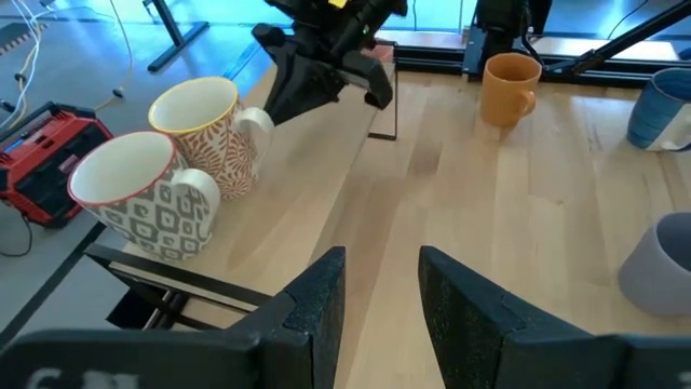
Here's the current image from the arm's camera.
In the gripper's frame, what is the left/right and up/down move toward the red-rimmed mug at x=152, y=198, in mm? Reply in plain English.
It's 161 millimeters to the left and 35 millimeters down in the gripper's frame.
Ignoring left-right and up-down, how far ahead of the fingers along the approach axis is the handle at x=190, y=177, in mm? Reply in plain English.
The handle at x=190, y=177 is 171 millimeters ahead.
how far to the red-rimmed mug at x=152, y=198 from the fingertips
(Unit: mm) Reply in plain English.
Something like 225 millimeters.
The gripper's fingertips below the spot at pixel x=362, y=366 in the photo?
No.
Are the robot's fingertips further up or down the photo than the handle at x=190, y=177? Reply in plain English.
In the photo, the robot's fingertips appear further down.
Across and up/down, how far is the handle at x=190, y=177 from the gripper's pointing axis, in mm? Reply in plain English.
The in-plane displacement from the gripper axis to the handle at x=190, y=177 amounts to 138 millimeters to the left and 24 millimeters down.
